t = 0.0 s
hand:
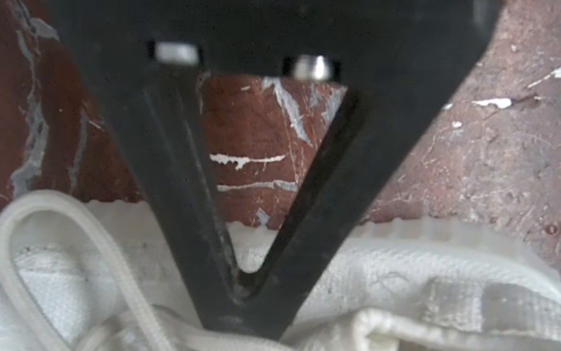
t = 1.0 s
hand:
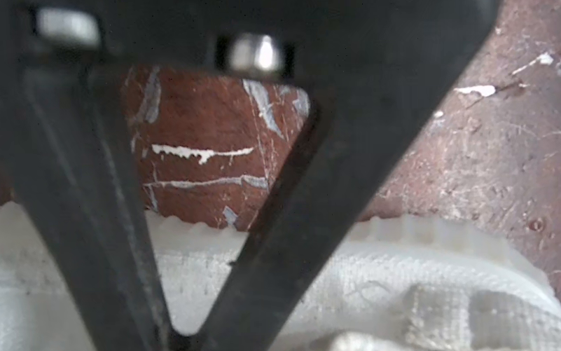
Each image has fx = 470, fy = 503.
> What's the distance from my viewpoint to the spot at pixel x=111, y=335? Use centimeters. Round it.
7
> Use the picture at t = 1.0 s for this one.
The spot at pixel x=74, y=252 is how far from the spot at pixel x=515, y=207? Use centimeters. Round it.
15
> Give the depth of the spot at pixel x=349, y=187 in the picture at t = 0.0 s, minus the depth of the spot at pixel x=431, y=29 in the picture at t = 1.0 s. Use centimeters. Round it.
3
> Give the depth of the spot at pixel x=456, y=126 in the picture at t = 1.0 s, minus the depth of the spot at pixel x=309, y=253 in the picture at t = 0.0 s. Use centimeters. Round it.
7
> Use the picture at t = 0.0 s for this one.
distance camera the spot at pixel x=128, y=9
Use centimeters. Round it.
7
